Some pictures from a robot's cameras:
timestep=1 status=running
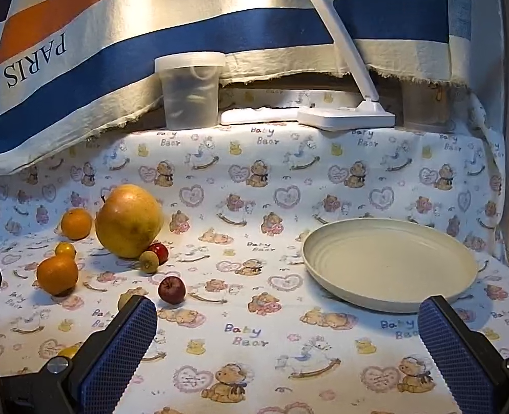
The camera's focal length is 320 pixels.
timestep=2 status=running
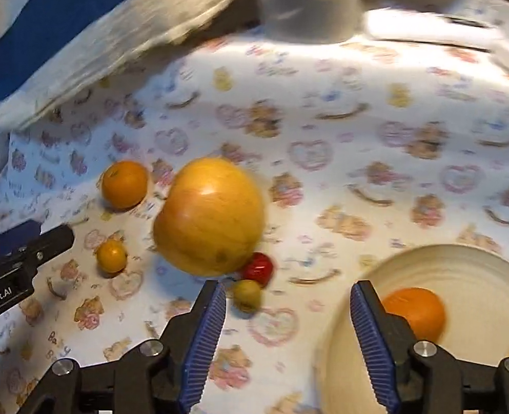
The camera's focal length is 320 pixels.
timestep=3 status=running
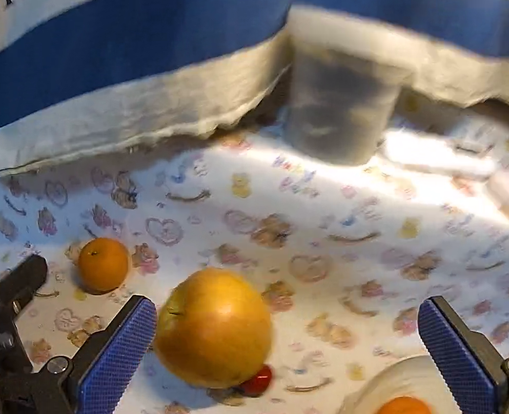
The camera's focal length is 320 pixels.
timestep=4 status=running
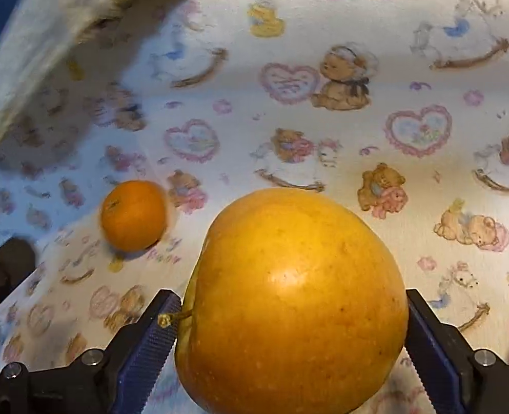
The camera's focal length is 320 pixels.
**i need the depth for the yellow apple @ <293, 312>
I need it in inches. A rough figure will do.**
Relative to the camera, the yellow apple @ <293, 312> sits at a depth of 3 inches.

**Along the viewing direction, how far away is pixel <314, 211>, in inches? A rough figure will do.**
The range from the camera to pixel <314, 211> is 3 inches.

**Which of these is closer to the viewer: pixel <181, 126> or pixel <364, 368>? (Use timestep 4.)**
Of pixel <181, 126> and pixel <364, 368>, the one in front from the camera's view is pixel <364, 368>.

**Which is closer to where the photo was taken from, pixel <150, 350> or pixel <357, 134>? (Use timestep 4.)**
Between pixel <150, 350> and pixel <357, 134>, the one that comes first in depth is pixel <150, 350>.

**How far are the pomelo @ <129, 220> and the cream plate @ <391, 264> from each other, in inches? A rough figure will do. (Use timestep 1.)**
The estimated distance from the cream plate @ <391, 264> to the pomelo @ <129, 220> is 12 inches.

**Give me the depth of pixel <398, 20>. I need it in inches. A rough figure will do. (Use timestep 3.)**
The distance between the lens and pixel <398, 20> is 8 inches.

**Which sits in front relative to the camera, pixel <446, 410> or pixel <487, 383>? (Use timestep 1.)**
The nearer to the camera, of pixel <446, 410> and pixel <487, 383>, is pixel <487, 383>.

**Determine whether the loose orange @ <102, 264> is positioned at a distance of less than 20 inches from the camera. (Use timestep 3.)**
yep

